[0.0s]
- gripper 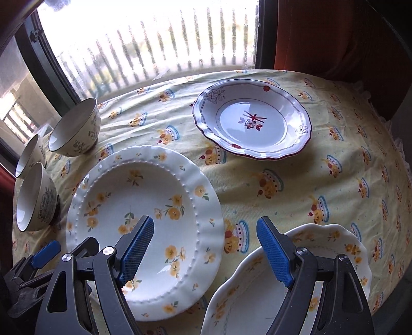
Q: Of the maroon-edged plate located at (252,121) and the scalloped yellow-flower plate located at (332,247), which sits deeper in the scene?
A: the maroon-edged plate
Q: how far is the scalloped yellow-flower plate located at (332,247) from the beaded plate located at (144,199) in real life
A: 9.3 in
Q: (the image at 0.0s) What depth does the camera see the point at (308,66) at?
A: 11.6 in
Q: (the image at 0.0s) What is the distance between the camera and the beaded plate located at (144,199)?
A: 7.3 in
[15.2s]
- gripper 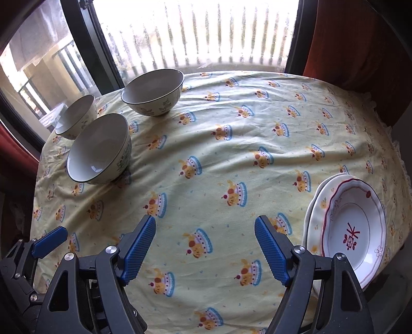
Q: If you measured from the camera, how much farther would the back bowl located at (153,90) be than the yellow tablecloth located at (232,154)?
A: 1.6 in
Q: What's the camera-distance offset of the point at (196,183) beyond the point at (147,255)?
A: 1.7 in
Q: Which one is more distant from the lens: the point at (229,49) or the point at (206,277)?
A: the point at (229,49)
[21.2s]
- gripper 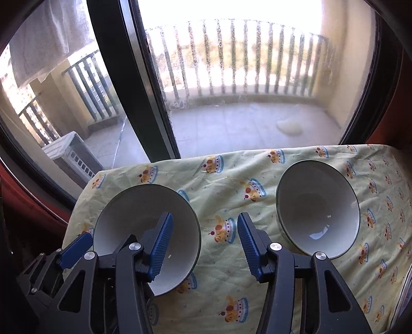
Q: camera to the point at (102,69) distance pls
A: 48.8 in
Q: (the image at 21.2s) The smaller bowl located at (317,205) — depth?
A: 7.0 in
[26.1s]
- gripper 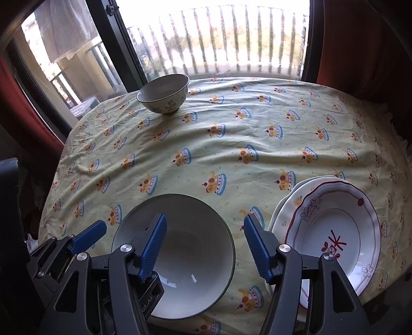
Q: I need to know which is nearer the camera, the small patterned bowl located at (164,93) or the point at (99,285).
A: the point at (99,285)
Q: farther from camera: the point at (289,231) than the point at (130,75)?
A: no
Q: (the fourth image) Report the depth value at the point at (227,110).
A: 13.1 in
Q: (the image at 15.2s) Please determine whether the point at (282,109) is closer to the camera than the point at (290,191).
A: no
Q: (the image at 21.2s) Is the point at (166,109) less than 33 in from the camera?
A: yes
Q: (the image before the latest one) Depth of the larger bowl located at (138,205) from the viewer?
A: 7.1 in
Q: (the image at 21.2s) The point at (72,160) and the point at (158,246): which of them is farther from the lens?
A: the point at (72,160)
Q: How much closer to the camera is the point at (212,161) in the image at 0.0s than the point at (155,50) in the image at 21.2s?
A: 2.4 in
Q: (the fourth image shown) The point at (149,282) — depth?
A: 2.9 in
